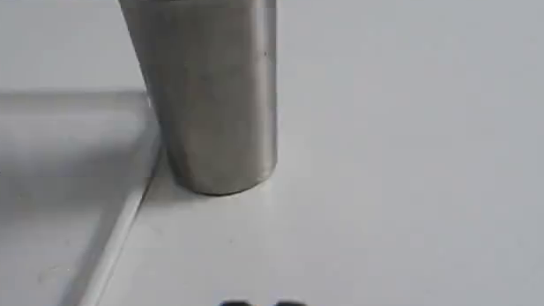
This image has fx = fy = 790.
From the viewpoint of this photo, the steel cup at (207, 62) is 38.5 centimeters away.
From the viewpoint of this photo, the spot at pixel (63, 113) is 52.7 centimeters away.
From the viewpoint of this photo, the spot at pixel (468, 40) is 57.7 centimeters away.
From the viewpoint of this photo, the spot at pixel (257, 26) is 38.5 centimeters away.
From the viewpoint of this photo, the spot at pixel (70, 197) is 44.4 centimeters away.
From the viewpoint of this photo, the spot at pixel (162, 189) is 44.5 centimeters away.
